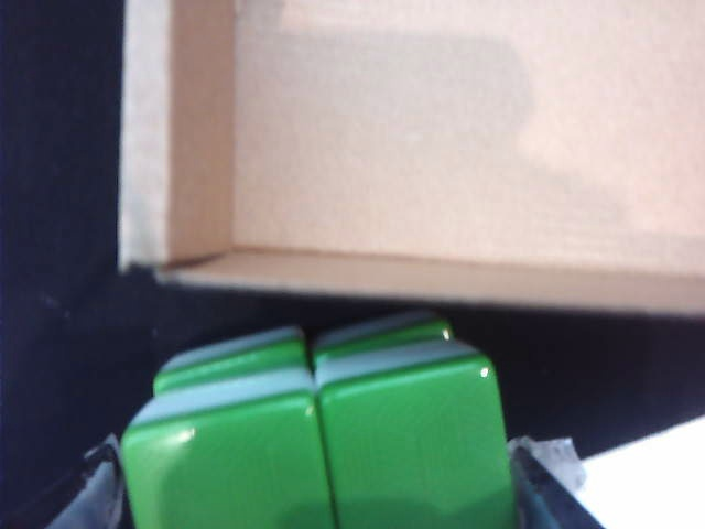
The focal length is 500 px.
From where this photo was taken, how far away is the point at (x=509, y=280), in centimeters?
It's about 13.0 cm away.
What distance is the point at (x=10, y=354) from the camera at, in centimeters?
The point at (x=10, y=354) sits about 12.0 cm away.
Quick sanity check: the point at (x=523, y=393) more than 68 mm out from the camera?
Yes
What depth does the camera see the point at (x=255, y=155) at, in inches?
Roughly 4.9 in.
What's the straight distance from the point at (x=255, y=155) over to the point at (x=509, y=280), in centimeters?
7.2 cm or so.
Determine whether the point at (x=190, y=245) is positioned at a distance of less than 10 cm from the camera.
Yes
